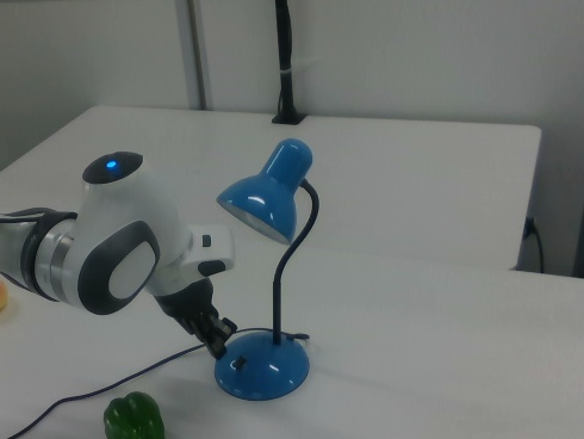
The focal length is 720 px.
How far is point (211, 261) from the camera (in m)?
0.856
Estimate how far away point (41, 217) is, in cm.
82.6
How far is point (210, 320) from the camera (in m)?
0.928
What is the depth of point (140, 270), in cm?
78.4
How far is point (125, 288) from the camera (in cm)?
77.6
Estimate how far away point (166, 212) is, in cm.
81.4
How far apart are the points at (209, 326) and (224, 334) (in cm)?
2.5
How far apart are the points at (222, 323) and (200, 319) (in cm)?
2.9
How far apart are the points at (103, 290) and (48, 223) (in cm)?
11.3
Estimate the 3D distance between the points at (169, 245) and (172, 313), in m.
0.116
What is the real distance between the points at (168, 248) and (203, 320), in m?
0.138
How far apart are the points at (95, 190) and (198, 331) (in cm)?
27.6
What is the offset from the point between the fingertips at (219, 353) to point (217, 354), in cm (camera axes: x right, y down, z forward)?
-0.4, 0.0, -1.4
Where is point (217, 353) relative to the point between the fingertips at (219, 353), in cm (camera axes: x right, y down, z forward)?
-0.4, -0.2, -1.5
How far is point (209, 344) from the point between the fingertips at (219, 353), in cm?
4.8
